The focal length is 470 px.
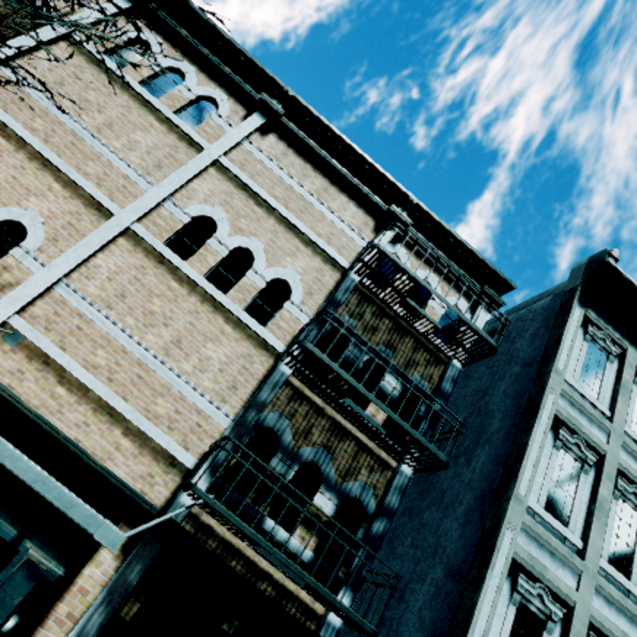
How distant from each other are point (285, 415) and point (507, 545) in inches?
171

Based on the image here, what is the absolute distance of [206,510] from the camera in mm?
7621

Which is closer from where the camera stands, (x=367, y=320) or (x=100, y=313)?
(x=100, y=313)

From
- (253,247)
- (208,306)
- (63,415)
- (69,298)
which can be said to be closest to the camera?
(63,415)

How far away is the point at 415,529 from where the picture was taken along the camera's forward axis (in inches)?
418

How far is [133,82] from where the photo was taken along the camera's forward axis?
9698mm

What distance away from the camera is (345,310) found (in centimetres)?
986

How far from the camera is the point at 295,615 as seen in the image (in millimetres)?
7613

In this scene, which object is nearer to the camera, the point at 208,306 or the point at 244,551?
the point at 244,551

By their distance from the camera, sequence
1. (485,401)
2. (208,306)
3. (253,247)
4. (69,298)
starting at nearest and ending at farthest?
(69,298) < (208,306) < (253,247) < (485,401)

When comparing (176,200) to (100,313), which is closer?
(100,313)

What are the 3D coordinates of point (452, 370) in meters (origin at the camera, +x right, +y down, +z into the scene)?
(2.90, 1.08, 10.18)

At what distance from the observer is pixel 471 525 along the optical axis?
9110 mm

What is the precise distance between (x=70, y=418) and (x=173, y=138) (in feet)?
19.2

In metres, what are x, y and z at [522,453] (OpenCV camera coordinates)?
(3.90, 2.54, 9.06)

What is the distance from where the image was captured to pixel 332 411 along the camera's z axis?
8970 millimetres

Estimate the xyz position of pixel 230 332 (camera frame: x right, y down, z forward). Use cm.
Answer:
(-163, 22, 873)

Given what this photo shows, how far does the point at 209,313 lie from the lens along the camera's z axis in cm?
871

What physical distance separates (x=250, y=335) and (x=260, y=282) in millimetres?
1123

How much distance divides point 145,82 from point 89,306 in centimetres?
546

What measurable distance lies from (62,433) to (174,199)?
15.3ft

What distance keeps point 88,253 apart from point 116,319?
4.08 feet

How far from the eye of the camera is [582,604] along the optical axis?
832cm
